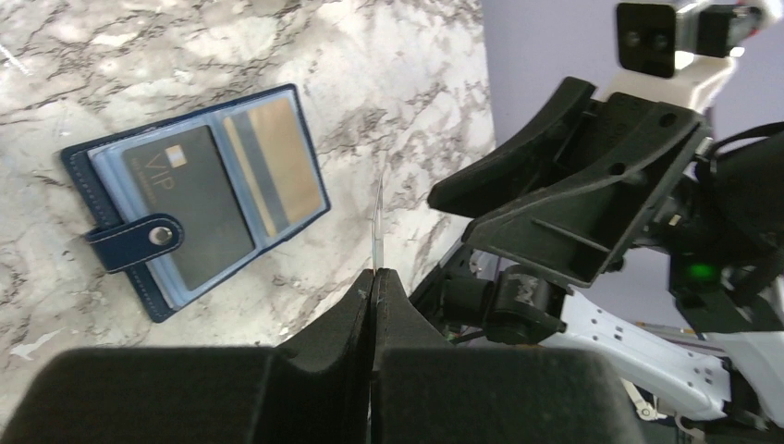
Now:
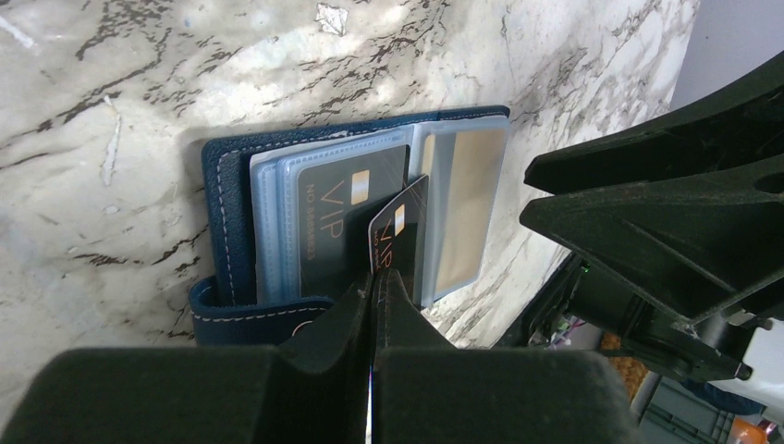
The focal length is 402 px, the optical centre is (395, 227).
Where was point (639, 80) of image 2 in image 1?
[450, 137]
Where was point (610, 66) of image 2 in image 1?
[415, 123]
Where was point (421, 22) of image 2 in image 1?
[242, 82]
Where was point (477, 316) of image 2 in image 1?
hidden
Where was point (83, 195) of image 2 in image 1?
[43, 144]
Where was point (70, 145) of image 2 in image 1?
[39, 118]
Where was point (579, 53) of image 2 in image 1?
[379, 112]
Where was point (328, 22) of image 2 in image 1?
[181, 77]
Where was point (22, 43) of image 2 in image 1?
[23, 72]
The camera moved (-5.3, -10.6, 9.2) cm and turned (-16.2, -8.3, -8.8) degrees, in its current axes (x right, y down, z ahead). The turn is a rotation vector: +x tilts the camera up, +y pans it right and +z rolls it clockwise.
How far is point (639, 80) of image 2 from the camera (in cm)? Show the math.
In image 1: (450, 137)
Lens distortion: small
Without the rotation = (450, 137) rotated by (16.2, 8.3, 8.8) degrees = (546, 17)
Disparity in x = 546 - 639 = -93 px
Pixels from centre = 546 - 395 = 151 px
Depth = (focal length · move right - pixels from centre · move ahead) / disparity = (402 · (-5.3) - 151 · 9.2) / (-93) = (-2130.6 - 1389.2) / (-93) = -3519.8 / (-93) = 37.8 cm
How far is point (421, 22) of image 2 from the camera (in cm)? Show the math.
In image 1: (242, 82)
Lens distortion: small
Without the rotation = (242, 82) rotated by (16.2, 8.3, 8.8) degrees = (322, -76)
Disparity in x = 322 - 421 = -99 px
Pixels from centre = 322 - 395 = -73 px
Depth = (focal length · move right - pixels from centre · move ahead) / disparity = (402 · (-5.3) - (-73) · 9.2) / (-99) = (-2130.6 - (-671.6)) / (-99) = -1459 / (-99) = 14.7 cm
